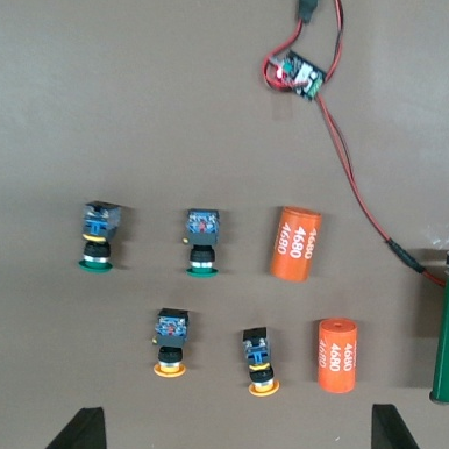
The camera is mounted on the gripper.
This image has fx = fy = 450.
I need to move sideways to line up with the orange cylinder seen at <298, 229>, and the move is 0.041 meters to the right.
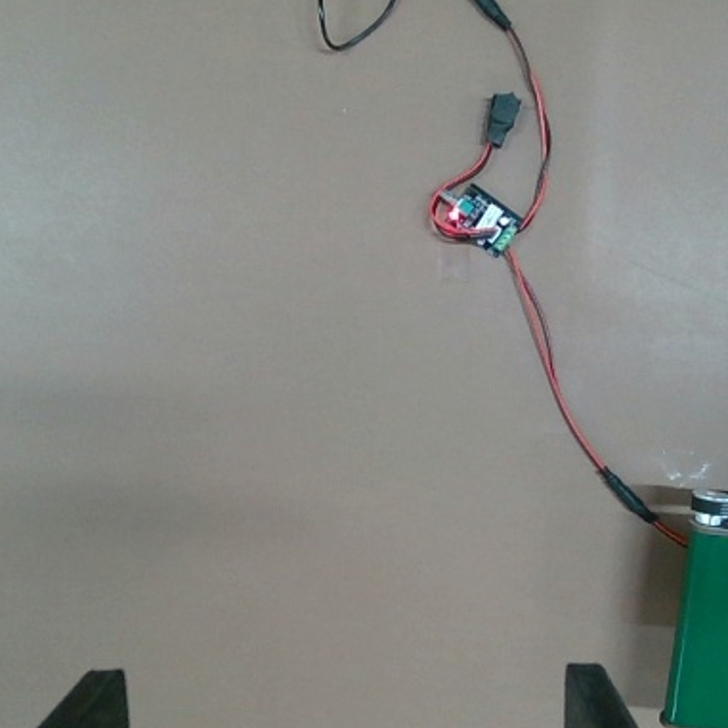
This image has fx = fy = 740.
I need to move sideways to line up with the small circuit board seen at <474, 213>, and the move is 0.067 meters to the right.
